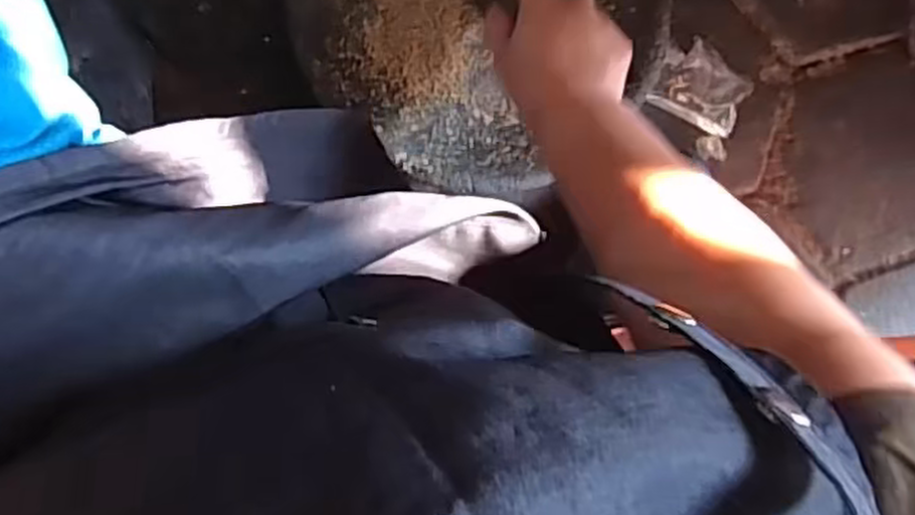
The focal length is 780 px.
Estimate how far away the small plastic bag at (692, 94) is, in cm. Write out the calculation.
Opposite edges: (666, 51), (750, 96)
Real size ≈ 8.3 cm
Size in the image = √((750 − 666)² + (96 − 51)²) = 95 px
Depth = focal length × real size / size in the image = 780 × 8.3 / 95 = 68.1 cm
